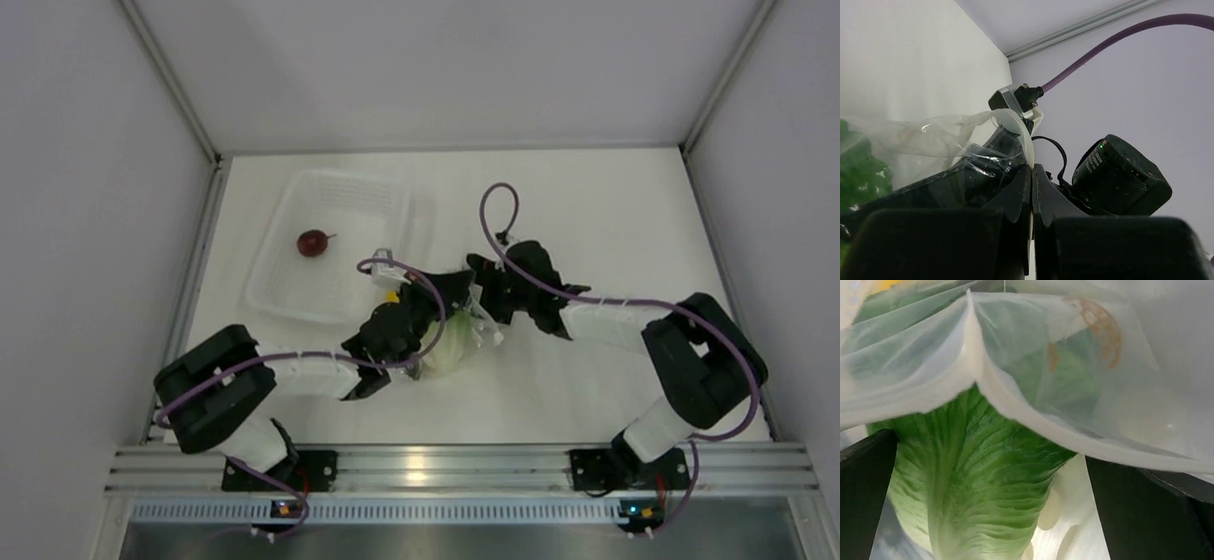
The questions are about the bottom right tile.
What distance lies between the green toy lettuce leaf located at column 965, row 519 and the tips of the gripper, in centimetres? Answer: 3.9 centimetres.
